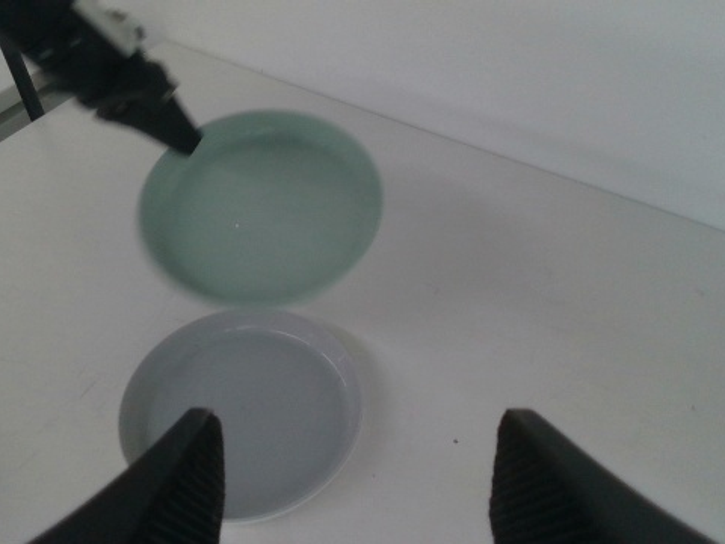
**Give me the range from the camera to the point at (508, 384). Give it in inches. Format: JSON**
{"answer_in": 21.4}

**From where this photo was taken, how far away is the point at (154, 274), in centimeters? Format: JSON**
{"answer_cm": 63.0}

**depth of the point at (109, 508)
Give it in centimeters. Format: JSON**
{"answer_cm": 8.0}

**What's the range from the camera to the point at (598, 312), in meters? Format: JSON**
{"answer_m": 0.595}

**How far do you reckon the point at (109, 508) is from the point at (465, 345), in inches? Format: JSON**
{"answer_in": 19.9}

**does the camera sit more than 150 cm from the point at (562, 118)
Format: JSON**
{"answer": false}

